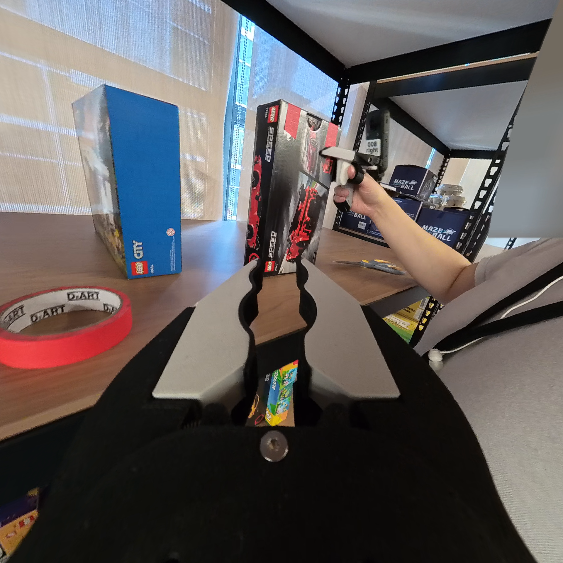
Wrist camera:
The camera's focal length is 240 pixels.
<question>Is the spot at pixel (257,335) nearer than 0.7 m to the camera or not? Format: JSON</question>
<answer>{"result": true}</answer>
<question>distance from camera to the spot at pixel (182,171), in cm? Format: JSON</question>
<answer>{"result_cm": 69.2}</answer>
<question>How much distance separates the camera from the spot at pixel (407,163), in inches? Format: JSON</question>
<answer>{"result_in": 57.6}</answer>
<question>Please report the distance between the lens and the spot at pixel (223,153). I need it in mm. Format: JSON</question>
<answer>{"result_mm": 749}</answer>
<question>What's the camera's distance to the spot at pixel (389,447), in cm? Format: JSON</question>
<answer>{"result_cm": 5.0}</answer>
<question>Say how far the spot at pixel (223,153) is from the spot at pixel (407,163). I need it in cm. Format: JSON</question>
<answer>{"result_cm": 124.1}</answer>
